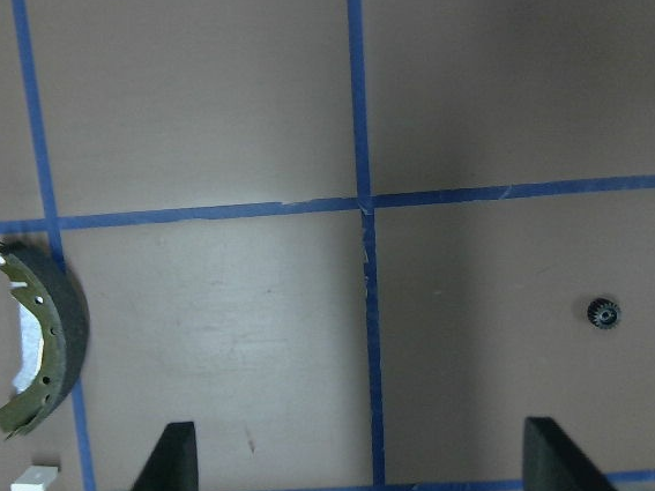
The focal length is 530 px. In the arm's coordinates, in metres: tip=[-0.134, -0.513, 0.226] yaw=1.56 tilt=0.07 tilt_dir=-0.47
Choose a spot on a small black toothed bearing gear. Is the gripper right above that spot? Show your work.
Small black toothed bearing gear: at (603, 312)
Going straight down, the gripper lands at: (342, 263)
Gap right in the image: about 0.189 m
Gap up in the image: about -0.037 m
Image right, in the arm's axes = (cos(yaw), sin(yaw)) = (cos(1.56), sin(1.56)) = (0.011, 1.000)
Image up, in the arm's axes = (-sin(yaw), cos(yaw)) = (-1.000, 0.011)
Move = gap right * image right + gap up * image up = 0.189 * (0.011, 1.000) + (-0.037) * (-1.000, 0.011) = (0.039, 0.189) m
Goal = tip + move = (-0.134, -0.513) + (0.039, 0.189) = (-0.095, -0.324) m
Length of the move = sqrt(0.039^2 + 0.189^2) = 0.193 m
Lined up (within 0.02 m)? 0.193 >= 0.02, so no
